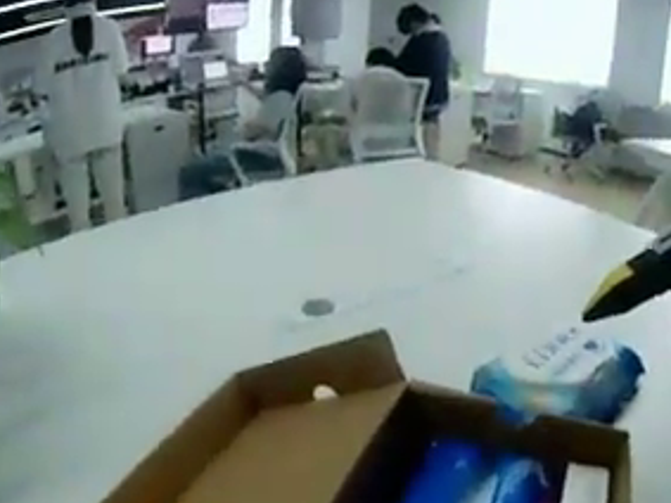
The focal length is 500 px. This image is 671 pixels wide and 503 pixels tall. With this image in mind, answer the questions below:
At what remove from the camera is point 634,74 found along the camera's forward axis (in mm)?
4330

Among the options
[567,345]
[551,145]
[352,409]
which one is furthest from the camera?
[551,145]

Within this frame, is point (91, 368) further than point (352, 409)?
Yes

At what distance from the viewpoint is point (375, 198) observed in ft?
3.385

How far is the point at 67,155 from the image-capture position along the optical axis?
241.0 centimetres

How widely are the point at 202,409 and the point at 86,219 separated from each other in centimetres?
259.0

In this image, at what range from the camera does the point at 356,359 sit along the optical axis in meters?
0.350

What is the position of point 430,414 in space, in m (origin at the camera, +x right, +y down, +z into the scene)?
(0.062, 0.108, 0.319)

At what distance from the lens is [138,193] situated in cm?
296.6

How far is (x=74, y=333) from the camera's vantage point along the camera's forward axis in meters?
0.583

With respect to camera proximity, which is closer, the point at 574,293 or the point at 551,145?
the point at 574,293

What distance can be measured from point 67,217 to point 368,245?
2438 mm

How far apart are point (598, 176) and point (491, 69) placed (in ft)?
6.941

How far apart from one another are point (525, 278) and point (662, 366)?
0.798 ft

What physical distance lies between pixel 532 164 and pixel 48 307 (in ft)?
15.487

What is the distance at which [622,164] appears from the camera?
13.955 feet

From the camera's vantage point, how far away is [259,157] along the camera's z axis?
294.4cm

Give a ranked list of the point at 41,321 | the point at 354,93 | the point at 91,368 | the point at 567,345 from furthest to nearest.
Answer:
the point at 354,93 → the point at 41,321 → the point at 91,368 → the point at 567,345

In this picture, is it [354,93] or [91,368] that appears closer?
[91,368]

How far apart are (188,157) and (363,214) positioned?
248.9cm

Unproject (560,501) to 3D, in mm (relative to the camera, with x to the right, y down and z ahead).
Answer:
(137, 155, 262)

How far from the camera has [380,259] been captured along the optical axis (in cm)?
73.4

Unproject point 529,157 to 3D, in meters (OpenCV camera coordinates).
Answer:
(1.942, -1.018, 4.853)
